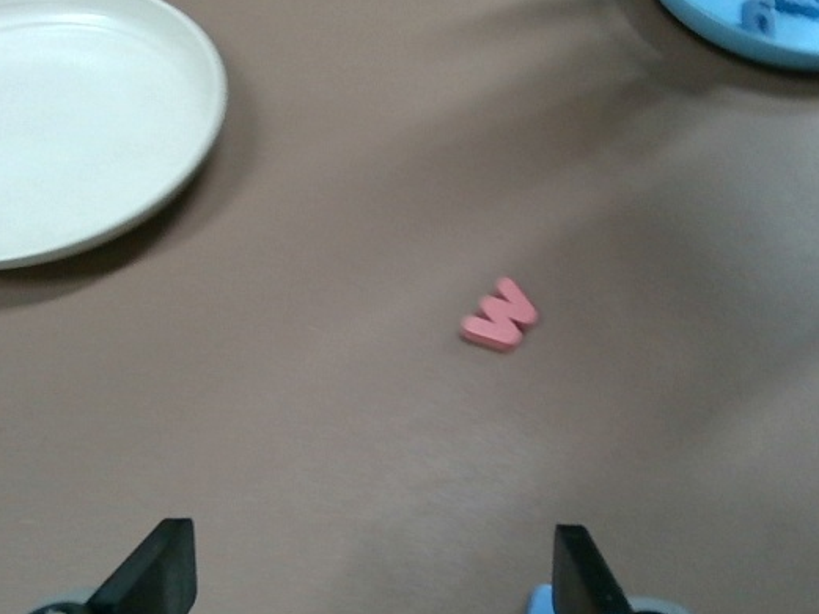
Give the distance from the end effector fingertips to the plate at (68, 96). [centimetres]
Approximately 30.1 centimeters.
